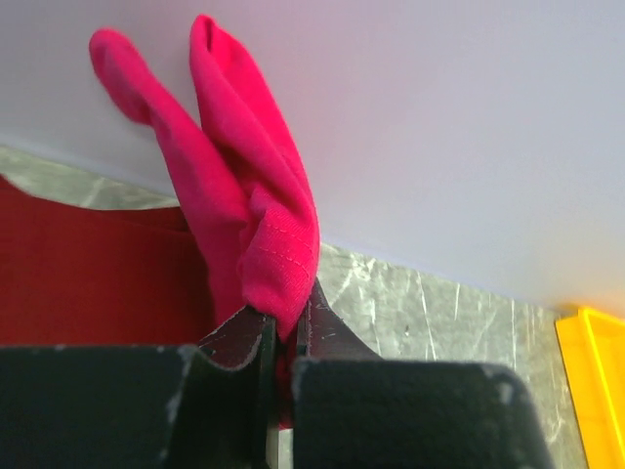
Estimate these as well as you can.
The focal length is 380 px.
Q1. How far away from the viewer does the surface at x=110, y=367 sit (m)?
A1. Close to 0.033 metres.

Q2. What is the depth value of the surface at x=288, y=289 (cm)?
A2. Around 10.9 centimetres.

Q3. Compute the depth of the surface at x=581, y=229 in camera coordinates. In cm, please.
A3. That's 42.8 centimetres.

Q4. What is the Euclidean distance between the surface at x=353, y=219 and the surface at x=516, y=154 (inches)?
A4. I'd say 6.9 inches.

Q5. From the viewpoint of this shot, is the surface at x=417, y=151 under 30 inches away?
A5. yes

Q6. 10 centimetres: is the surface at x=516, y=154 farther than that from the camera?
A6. yes

